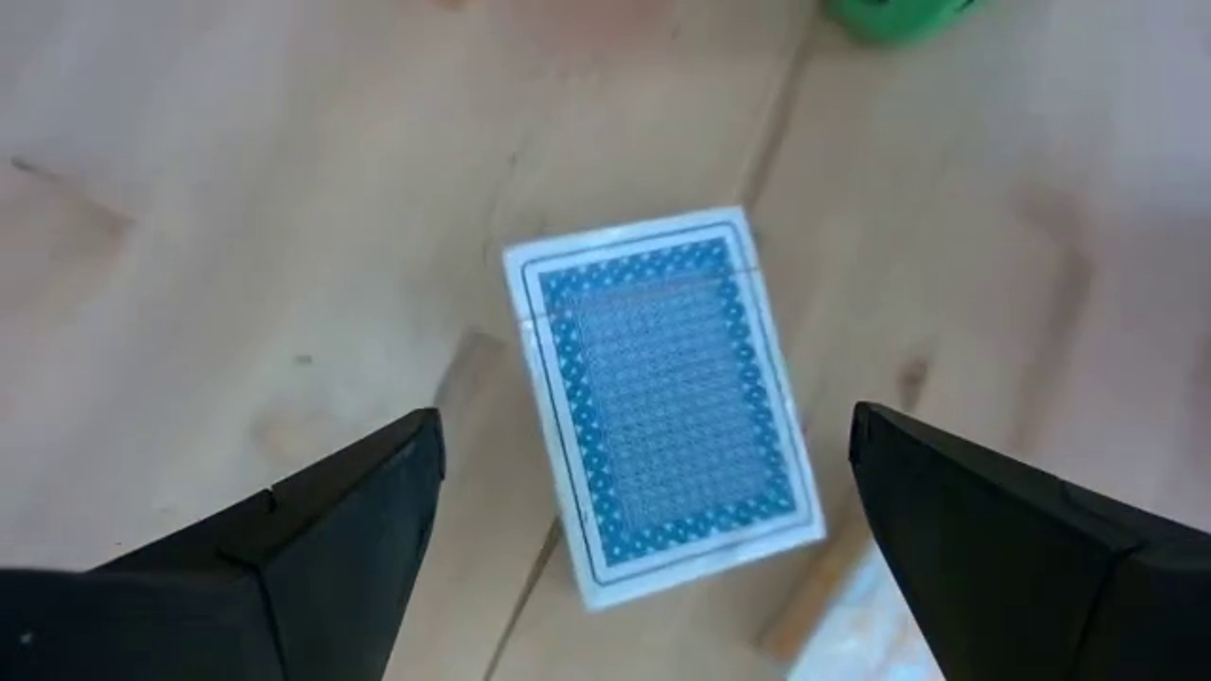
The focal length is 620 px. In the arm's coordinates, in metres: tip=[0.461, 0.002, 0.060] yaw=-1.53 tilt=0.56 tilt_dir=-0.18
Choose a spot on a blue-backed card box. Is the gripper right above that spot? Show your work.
Blue-backed card box: at (663, 405)
Going straight down, the gripper lands at: (618, 441)
Offset right in the image: about 0.011 m
Offset up in the image: about 0.010 m
Image right, in the arm's axes = (cos(yaw), sin(yaw)) = (cos(-1.53), sin(-1.53)) = (0.041, -0.999)
Image up, in the arm's axes = (-sin(yaw), cos(yaw)) = (0.999, 0.041)
Move = offset right * image right + offset up * image up = 0.011 * (0.041, -0.999) + 0.010 * (0.999, 0.041) = (0.010, -0.011) m
Goal = tip + move = (0.461, 0.002) + (0.010, -0.011) = (0.471, -0.009) m
Length of the move = sqrt(0.010^2 + (-0.011)^2) = 0.015 m
Lined up (within 0.02 m)? 0.015 < 0.02, so yes
